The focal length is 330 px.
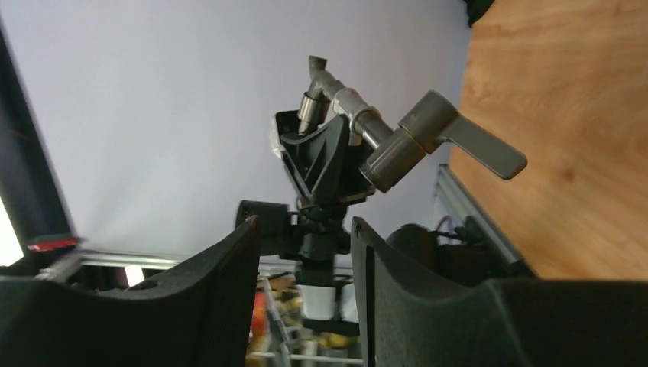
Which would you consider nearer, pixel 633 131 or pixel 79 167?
pixel 633 131

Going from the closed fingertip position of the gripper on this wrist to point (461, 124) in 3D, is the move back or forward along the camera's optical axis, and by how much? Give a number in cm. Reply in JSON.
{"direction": "forward", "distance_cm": 2.8}

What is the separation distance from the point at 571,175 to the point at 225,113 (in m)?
0.619

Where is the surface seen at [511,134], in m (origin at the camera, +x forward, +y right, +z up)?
(0.411, 0.240, 0.060)

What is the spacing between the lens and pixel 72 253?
0.848m

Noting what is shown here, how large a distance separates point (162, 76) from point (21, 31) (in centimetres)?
28.8

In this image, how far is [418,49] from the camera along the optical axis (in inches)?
25.22

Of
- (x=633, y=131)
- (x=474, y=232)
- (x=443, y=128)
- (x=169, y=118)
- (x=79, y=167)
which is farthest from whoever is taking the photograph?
(x=79, y=167)

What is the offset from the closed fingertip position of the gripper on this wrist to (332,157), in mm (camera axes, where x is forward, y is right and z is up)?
(125, 16, 40)

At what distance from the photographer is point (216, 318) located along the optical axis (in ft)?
0.276

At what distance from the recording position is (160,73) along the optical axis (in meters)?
0.685

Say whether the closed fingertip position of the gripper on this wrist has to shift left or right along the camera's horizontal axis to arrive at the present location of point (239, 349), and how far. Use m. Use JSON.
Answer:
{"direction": "left", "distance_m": 0.021}

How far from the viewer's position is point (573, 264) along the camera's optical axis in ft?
0.968

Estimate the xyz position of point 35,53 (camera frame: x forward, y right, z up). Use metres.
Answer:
(0.678, -0.594, 0.267)

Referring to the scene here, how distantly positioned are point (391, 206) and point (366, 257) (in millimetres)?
700

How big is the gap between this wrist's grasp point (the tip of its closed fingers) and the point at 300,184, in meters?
0.177

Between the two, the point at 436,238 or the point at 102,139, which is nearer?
the point at 436,238

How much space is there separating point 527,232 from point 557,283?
1.297ft

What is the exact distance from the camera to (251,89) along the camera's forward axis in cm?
69.1

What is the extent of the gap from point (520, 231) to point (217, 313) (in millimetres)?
396

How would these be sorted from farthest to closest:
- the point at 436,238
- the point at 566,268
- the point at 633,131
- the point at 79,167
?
the point at 79,167
the point at 436,238
the point at 566,268
the point at 633,131

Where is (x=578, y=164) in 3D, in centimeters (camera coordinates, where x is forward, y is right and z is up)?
(29.3, 23.2, 1.6)

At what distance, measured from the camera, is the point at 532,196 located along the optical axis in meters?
0.363

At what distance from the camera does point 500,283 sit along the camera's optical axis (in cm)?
3.5

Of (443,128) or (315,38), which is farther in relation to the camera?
(315,38)

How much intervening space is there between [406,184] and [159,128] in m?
0.576

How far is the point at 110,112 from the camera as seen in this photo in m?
0.724
